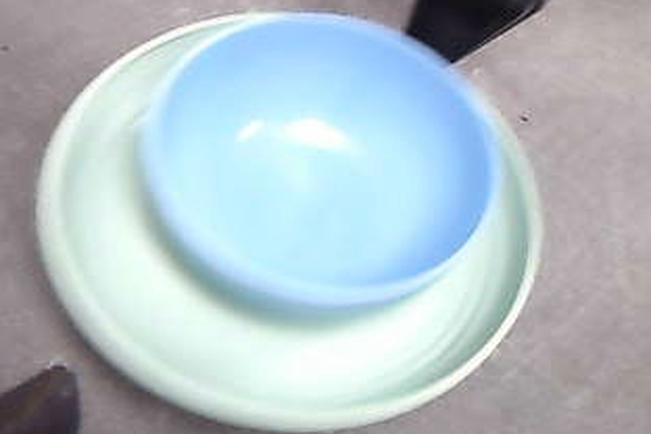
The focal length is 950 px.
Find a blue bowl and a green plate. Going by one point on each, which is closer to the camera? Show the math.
Blue bowl: at (322, 163), depth: about 45.7 cm
Green plate: at (247, 366), depth: about 38.3 cm
Depths: 38.3 < 45.7
Answer: green plate
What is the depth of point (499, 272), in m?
0.440
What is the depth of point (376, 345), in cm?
40.3
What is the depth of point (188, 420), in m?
0.412
